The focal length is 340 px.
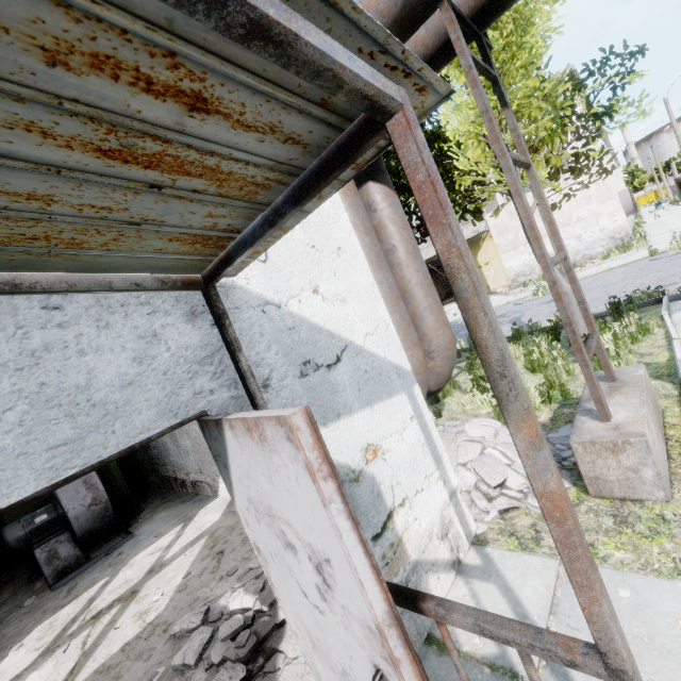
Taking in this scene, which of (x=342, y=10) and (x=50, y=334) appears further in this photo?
(x=50, y=334)

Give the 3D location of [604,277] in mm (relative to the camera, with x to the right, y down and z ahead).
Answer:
(10793, -2584, 13898)

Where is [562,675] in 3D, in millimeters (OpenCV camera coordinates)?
(1325, 1998, 2033)

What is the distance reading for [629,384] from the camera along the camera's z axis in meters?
3.73

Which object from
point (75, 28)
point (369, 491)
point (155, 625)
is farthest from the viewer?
point (155, 625)

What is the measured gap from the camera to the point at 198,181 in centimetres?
118

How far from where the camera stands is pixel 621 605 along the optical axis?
2.26 meters

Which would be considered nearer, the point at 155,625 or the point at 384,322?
the point at 384,322

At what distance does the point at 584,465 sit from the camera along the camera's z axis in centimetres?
317

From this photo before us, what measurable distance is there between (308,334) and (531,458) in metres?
1.78

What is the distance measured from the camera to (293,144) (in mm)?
1131

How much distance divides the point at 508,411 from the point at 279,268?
1.93 meters

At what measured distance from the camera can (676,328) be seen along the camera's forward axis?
20.3ft

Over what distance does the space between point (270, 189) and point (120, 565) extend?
727 cm

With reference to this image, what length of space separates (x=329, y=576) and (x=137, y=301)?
1.59m

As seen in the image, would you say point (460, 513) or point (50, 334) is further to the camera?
point (460, 513)

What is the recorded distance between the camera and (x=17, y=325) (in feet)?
4.80

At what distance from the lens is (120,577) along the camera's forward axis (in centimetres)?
545

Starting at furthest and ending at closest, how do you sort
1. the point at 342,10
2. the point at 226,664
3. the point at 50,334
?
1. the point at 226,664
2. the point at 50,334
3. the point at 342,10

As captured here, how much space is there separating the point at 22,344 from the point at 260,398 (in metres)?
1.10

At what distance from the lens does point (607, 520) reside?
2922 mm

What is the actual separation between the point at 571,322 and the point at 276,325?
271 centimetres

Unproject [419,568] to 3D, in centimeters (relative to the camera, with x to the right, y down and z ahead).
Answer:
(64, 184, 274)
